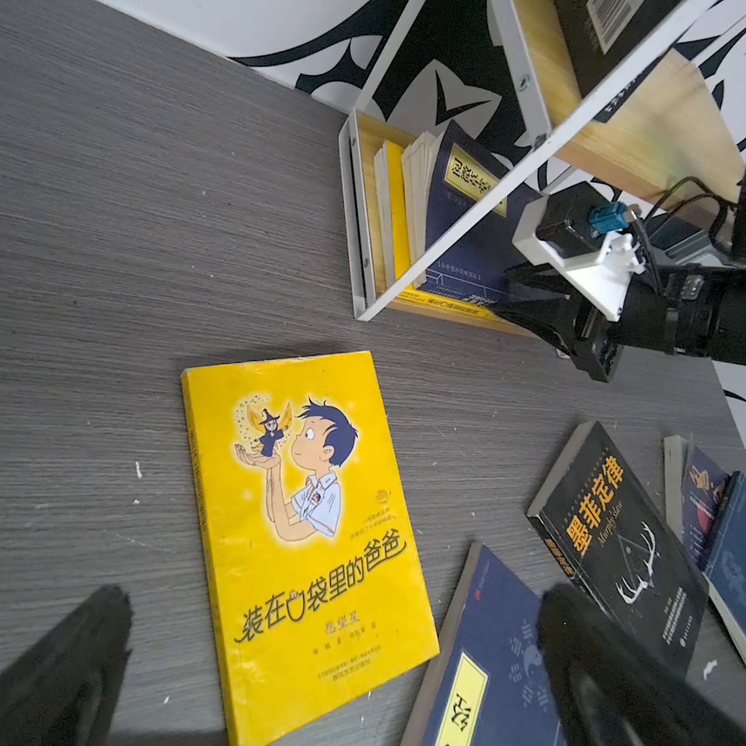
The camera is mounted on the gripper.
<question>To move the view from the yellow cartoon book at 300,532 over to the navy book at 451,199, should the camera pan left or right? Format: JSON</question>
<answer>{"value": "right"}</answer>
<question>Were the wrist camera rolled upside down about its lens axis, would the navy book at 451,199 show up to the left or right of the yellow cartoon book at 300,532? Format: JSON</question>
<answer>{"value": "left"}</answer>
